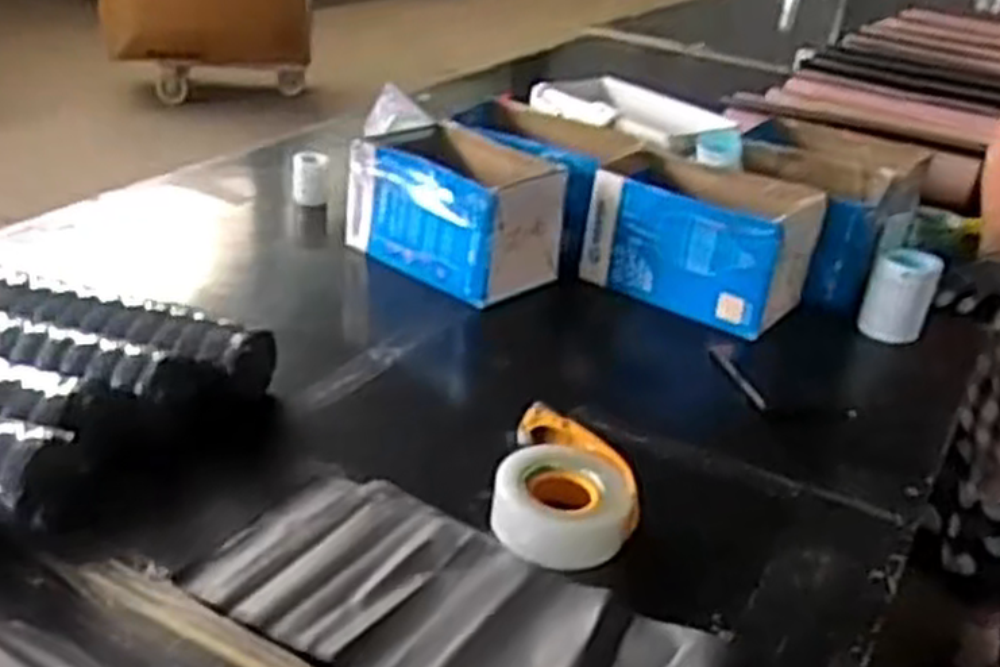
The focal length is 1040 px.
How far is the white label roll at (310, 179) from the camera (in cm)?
162.1
